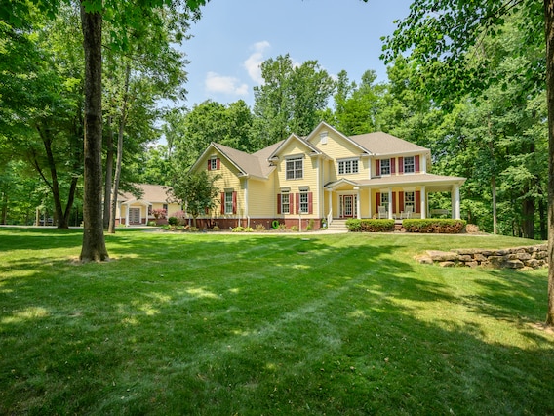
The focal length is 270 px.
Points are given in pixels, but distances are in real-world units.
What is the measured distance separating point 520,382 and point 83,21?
10.5 metres

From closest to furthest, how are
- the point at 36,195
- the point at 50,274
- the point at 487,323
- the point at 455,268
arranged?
the point at 487,323 < the point at 50,274 < the point at 455,268 < the point at 36,195

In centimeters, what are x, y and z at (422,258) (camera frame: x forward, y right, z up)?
(993, 527, -182)

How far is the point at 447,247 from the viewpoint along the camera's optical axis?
11517 mm

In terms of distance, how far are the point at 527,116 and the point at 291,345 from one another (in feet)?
81.1

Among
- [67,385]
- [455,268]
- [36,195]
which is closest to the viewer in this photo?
[67,385]

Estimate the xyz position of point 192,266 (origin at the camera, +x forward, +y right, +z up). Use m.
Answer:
(7.29, -2.24, -1.54)

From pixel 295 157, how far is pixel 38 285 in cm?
1989

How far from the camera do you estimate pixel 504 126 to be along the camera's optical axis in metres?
20.8

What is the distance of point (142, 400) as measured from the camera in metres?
2.27

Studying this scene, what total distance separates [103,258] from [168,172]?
1413 inches

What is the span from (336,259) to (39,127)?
21458mm

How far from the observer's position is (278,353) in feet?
10.3

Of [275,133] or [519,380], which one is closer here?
[519,380]

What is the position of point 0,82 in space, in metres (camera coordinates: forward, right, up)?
(9.96, -10.03, 4.54)

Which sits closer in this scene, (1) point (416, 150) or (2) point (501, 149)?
(1) point (416, 150)

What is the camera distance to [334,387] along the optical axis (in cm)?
261

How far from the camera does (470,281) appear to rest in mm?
7614

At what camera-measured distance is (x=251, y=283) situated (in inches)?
231

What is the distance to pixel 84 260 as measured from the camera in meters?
7.11

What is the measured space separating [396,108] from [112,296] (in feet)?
101

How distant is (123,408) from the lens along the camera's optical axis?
217 centimetres

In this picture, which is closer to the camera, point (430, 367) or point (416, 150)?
point (430, 367)
